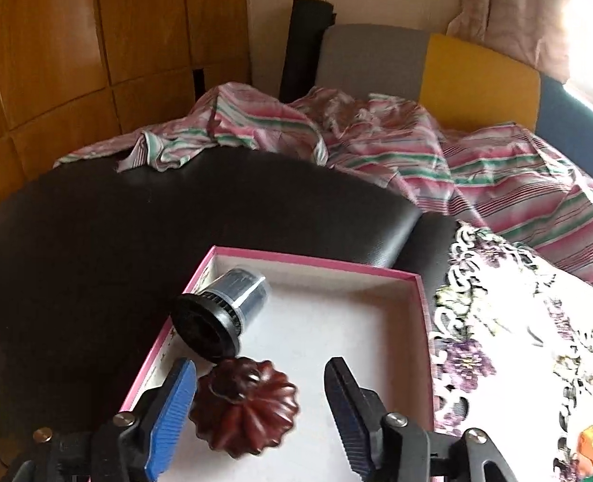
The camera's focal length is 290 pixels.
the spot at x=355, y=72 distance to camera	87.4 centimeters
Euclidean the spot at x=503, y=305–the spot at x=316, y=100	87.1 centimeters
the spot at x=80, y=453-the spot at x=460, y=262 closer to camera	The spot at x=80, y=453
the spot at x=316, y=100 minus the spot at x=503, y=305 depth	65.8 centimeters
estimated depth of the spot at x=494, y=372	20.1 centimeters
